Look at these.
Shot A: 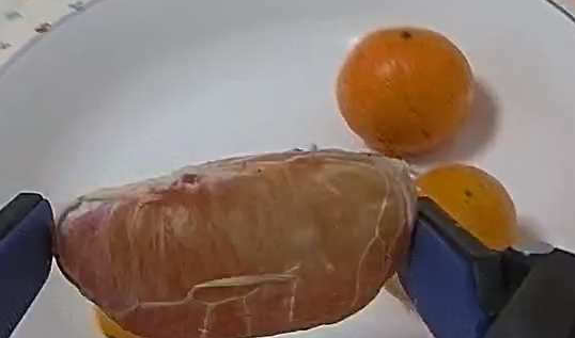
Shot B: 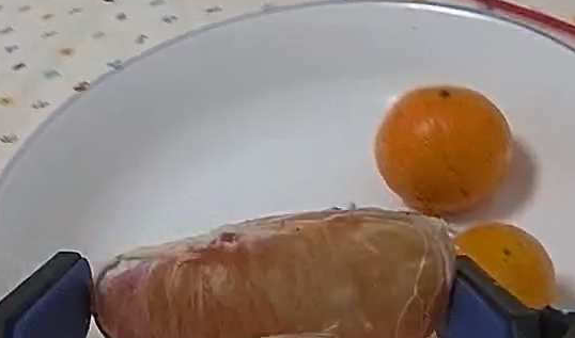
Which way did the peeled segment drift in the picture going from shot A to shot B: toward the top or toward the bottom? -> toward the bottom
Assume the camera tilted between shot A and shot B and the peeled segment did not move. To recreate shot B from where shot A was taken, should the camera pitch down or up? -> up
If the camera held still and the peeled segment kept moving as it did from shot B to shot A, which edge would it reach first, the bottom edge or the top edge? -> the top edge
